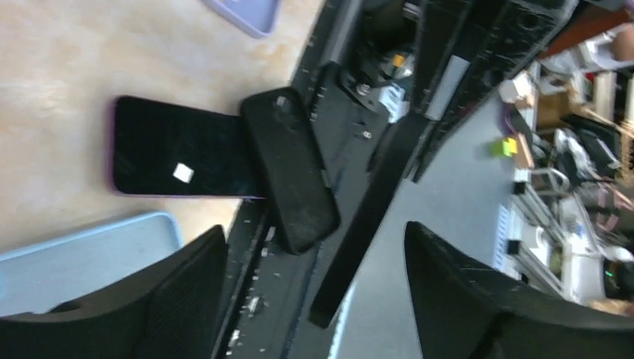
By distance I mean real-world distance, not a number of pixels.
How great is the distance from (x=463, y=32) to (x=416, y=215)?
392mm

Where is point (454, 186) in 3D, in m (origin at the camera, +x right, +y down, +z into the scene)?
(0.216, 0.012, 0.629)

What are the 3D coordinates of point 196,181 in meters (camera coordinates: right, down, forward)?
(-0.094, 0.001, 0.313)

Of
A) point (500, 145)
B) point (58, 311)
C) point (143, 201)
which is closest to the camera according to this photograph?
point (58, 311)

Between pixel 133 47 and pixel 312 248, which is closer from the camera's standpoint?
pixel 133 47

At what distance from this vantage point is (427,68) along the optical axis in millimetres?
192

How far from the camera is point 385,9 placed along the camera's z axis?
0.463 metres

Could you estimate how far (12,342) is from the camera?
46 mm

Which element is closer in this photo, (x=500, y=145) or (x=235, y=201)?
(x=235, y=201)

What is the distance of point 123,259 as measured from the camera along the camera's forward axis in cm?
27.7

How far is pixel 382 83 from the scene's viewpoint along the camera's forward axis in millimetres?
499

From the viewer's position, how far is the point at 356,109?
1.534 feet

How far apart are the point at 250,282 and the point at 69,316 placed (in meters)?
0.295

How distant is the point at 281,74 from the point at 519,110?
25.27 inches

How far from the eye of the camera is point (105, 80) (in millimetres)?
279

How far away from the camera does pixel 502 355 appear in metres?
0.068

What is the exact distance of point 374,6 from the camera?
50.2 centimetres

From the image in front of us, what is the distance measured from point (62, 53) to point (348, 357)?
14.68 inches

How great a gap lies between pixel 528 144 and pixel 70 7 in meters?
0.834

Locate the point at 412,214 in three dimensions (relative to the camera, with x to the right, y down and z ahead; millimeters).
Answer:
(128, 47, 536)

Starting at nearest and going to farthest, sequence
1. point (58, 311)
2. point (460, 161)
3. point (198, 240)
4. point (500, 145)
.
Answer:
point (58, 311) < point (198, 240) < point (460, 161) < point (500, 145)

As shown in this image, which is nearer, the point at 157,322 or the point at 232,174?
the point at 157,322

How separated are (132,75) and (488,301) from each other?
0.291m
